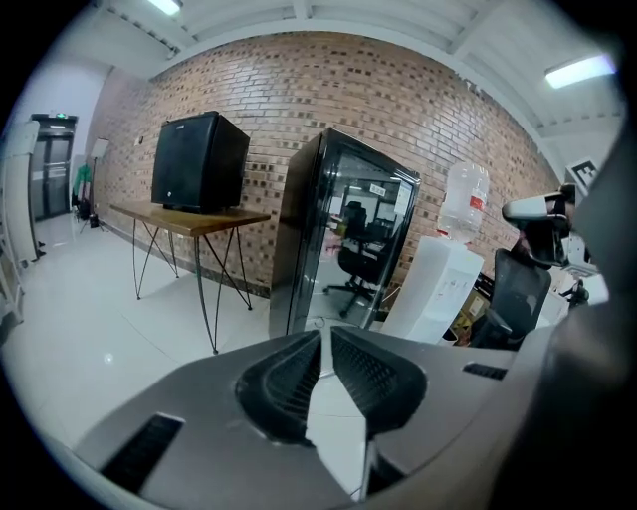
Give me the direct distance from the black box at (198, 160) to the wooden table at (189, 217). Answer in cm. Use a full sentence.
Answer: The distance from the black box at (198, 160) to the wooden table at (189, 217) is 27.0 cm.
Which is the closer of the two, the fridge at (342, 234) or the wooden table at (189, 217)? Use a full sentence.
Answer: Between the wooden table at (189, 217) and the fridge at (342, 234), the nearer to the camera turns out to be the fridge.
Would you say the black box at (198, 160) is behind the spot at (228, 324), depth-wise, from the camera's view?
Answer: No.
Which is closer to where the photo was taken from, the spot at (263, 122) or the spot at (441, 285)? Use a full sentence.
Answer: In this photo, of the spot at (263, 122) and the spot at (441, 285), the one closer to the camera is the spot at (441, 285).
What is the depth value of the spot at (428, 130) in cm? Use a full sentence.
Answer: From the look of it, the spot at (428, 130) is 79.7 cm from the camera.
